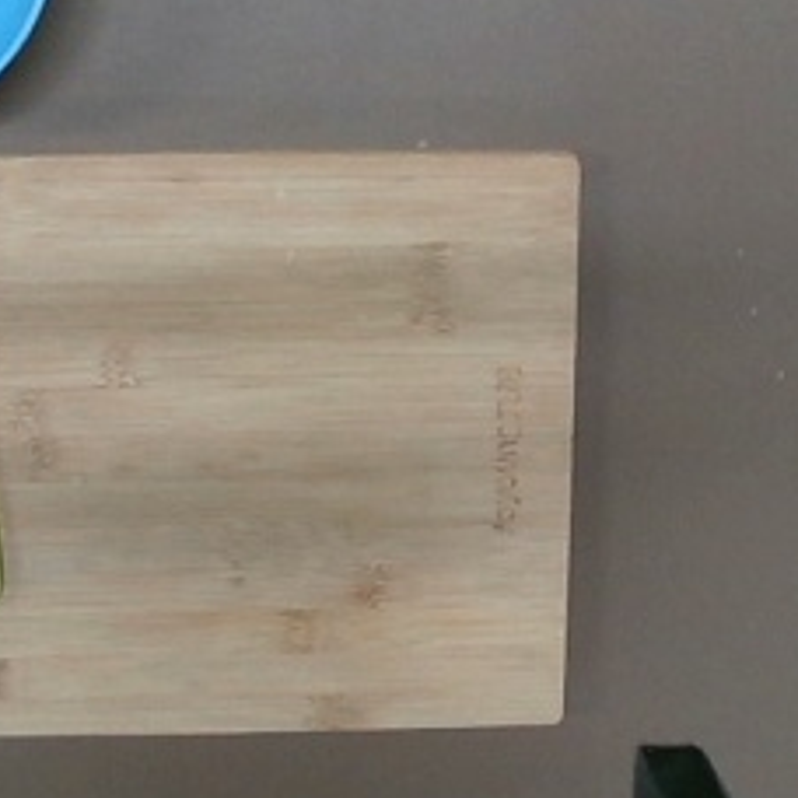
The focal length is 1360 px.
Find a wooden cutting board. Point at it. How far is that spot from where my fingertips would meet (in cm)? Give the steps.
Where the fingertips would meet: at (237, 776), depth ≈ 16.4 cm
Wooden cutting board: at (208, 446), depth ≈ 53.5 cm
Ahead = object depth - fingertip depth = 53.5 - 16.4 = 37.1 cm
Right of the fingertips ≈ -3.5 cm
Down from the fingertips ≈ 1.0 cm
Straight-line distance = √(ahead² + right² + down²) = √(37.1² + (-3.5)² + 1.0²) = 37.3 cm
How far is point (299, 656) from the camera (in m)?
0.552
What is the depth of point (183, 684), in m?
0.552
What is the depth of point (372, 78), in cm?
52.5
